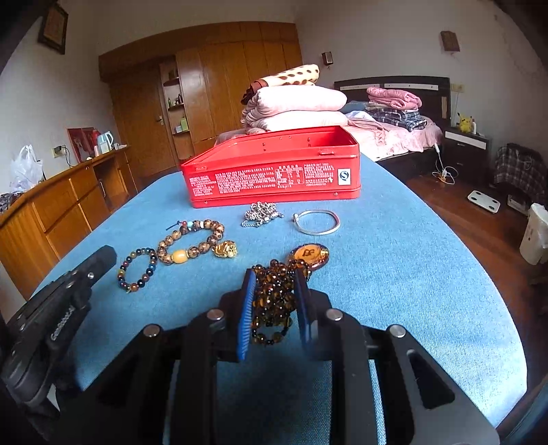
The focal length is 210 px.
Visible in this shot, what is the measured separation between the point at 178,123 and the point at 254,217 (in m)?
3.68

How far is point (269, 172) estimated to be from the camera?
0.833 ft

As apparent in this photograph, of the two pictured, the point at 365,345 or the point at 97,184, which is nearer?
the point at 365,345

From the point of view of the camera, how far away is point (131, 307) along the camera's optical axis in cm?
14.4

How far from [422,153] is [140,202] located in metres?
1.98

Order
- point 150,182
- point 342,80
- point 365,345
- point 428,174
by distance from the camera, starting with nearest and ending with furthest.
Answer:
1. point 365,345
2. point 428,174
3. point 342,80
4. point 150,182

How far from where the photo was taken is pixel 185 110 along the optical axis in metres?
2.82

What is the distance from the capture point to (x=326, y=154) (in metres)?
0.23

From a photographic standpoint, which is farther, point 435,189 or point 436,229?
point 435,189

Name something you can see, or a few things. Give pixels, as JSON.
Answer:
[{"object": "brown bead necklace", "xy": [274, 294]}, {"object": "scale", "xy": [483, 201]}, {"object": "silver chain", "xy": [260, 212]}, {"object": "silver bangle", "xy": [316, 221]}, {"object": "white bin", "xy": [536, 233]}, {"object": "multicolour bead bracelet", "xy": [136, 270]}]

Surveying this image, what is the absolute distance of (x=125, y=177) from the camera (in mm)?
1705

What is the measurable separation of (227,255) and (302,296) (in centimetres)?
10.9

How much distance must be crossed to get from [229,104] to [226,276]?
11.878 ft

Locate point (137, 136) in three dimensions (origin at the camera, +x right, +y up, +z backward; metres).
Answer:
(-2.530, 1.629, -3.022)

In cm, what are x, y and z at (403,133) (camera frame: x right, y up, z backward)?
(98.6, 69.6, -128.4)

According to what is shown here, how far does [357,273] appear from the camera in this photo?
0.483 ft

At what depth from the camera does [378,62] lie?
1902mm

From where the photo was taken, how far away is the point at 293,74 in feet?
3.59
